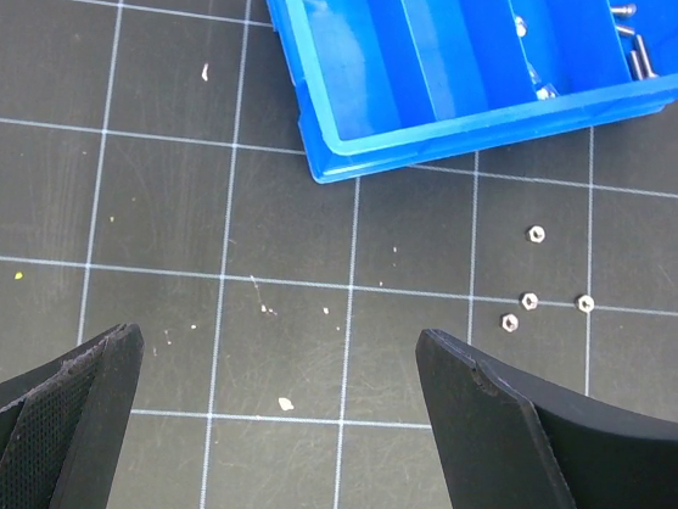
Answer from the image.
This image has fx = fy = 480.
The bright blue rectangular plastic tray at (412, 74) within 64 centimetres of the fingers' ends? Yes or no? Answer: Yes
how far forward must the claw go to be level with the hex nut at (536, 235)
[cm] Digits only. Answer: 21.2
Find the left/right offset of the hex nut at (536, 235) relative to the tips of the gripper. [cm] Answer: right by 22.0
